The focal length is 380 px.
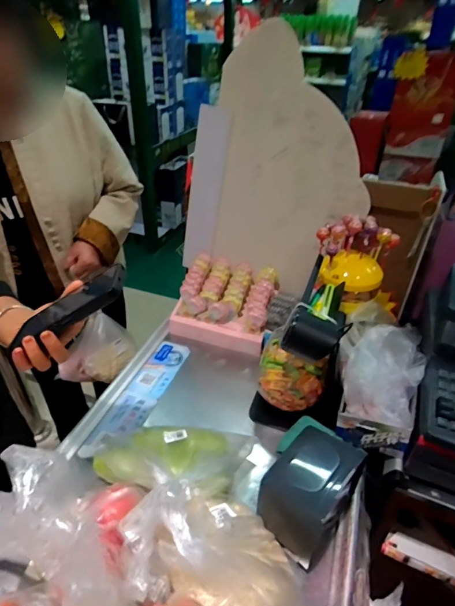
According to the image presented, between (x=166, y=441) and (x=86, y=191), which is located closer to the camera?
(x=166, y=441)

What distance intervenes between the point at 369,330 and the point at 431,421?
20.9cm

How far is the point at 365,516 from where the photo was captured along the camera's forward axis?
2.060ft

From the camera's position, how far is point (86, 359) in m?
1.054

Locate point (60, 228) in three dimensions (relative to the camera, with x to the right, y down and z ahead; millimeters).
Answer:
(-403, -180, 921)

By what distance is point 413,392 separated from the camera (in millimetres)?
707

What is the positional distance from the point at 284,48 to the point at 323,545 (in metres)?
0.892

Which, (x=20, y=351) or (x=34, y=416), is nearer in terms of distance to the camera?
(x=20, y=351)

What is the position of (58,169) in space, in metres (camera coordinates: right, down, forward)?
(-0.393, -0.310, 0.889)

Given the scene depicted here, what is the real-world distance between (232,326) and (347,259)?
309 millimetres

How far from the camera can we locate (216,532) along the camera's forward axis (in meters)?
0.444

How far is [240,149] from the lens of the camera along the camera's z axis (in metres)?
0.903

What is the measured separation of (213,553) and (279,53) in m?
0.862

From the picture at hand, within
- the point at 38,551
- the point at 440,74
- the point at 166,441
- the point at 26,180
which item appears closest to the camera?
the point at 38,551

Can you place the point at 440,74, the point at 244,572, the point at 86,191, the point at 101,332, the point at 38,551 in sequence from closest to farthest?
the point at 38,551
the point at 244,572
the point at 86,191
the point at 101,332
the point at 440,74

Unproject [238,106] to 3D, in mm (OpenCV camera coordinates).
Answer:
(24, -437, 848)

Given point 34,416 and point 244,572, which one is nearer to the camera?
point 244,572

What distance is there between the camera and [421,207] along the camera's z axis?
80.1 centimetres

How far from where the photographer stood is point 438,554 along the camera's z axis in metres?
0.749

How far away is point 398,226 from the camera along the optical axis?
34.77 inches

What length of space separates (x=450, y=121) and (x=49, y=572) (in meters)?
2.689

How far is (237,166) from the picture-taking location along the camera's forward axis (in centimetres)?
92.7

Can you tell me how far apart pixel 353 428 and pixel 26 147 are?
2.912 ft
